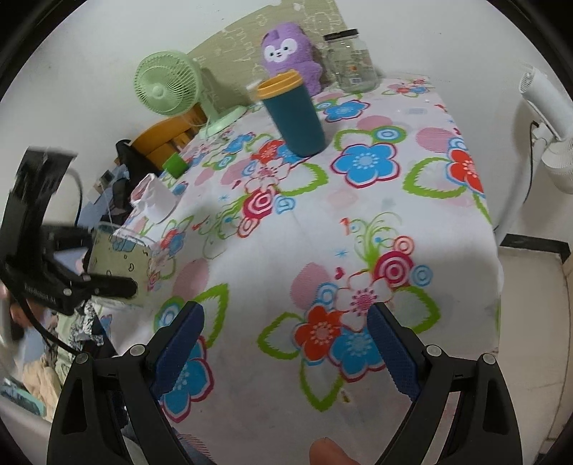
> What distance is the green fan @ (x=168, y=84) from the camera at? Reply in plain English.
Close to 0.389 m.
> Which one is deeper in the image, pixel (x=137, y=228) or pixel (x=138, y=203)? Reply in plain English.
Probably pixel (x=137, y=228).
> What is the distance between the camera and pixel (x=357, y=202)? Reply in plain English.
0.192 m from the camera.
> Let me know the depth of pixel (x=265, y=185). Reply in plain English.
Approximately 0.270 m.
